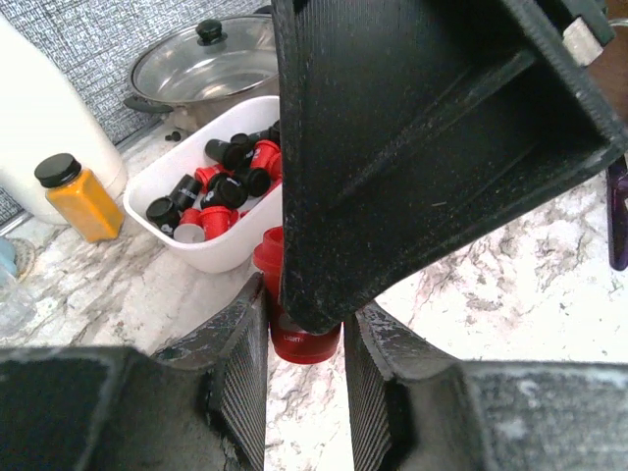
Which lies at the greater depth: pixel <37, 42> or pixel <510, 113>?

Pixel <37, 42>.

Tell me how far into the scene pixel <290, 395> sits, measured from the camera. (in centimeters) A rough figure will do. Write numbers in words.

Thirty-two centimetres.

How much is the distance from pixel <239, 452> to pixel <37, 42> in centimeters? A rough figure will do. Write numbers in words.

Sixty-four centimetres.

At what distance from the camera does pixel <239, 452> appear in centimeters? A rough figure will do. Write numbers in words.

Eight centimetres.

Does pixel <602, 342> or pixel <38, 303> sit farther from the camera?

Pixel <38, 303>.

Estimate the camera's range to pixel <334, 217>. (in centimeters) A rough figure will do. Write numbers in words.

Nine centimetres.

